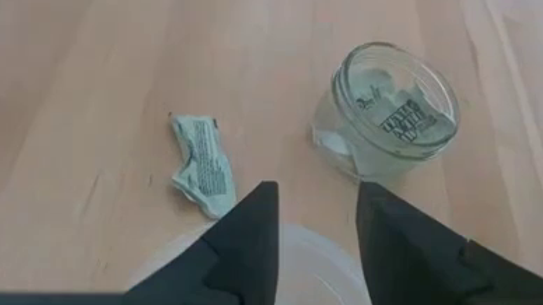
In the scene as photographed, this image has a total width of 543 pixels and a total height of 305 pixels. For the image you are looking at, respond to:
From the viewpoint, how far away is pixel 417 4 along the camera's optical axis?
0.39 metres

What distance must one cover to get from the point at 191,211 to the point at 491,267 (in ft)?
0.57

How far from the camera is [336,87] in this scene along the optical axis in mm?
246

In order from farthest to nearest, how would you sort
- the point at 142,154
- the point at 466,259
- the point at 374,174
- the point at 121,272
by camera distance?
the point at 374,174 > the point at 142,154 > the point at 121,272 > the point at 466,259

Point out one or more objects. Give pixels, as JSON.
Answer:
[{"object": "glass bin", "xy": [386, 112]}]

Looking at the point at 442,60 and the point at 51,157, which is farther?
the point at 442,60

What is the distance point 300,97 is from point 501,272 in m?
0.23

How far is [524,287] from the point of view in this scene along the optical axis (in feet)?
0.20

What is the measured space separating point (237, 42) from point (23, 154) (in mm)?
143

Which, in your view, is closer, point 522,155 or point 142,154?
point 142,154

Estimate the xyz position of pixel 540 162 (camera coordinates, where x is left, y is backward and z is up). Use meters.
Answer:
(-0.197, -0.330, -0.008)

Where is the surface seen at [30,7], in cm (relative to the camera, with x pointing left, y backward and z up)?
(13.6, -25.5, 8.2)

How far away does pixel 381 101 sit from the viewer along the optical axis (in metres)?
0.24

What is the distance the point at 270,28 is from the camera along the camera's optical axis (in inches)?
12.24

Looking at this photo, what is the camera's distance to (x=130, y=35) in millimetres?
268

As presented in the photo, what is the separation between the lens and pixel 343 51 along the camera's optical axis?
0.32m

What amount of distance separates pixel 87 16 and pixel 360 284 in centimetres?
21.2

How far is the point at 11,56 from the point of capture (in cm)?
23.5
